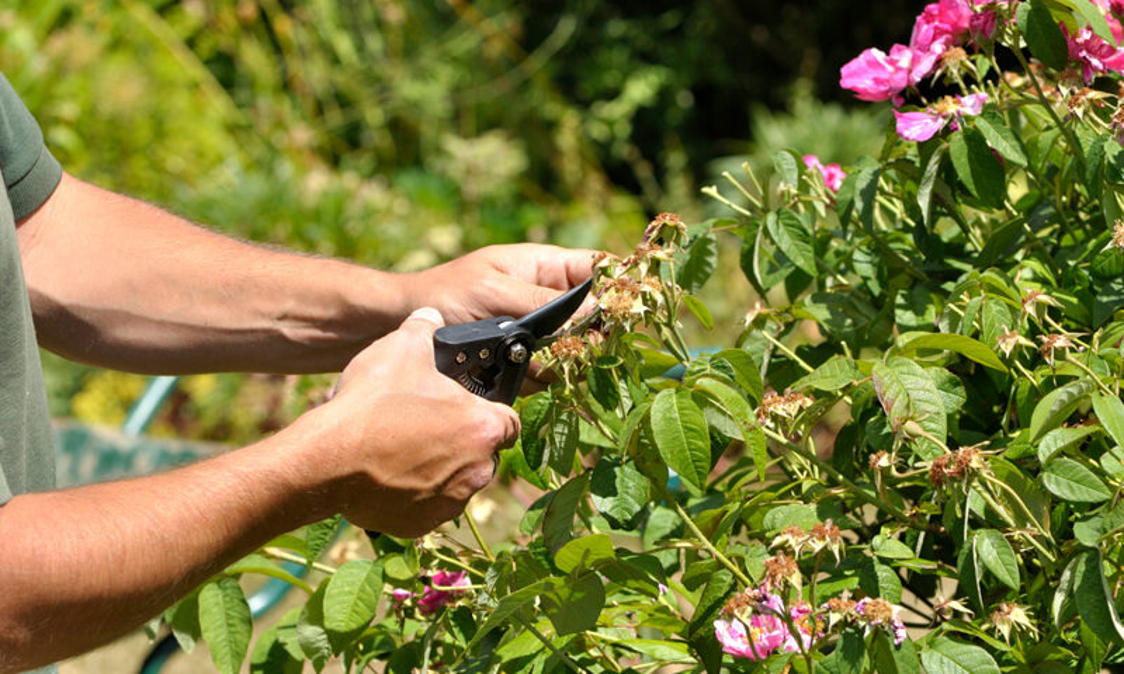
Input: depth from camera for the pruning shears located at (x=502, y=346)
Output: That's 105.1 centimeters.
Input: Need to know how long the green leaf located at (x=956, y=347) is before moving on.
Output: I make the green leaf located at (x=956, y=347) about 5.2 centimeters.
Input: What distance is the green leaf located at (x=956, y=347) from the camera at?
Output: The depth is 94.8 centimeters.
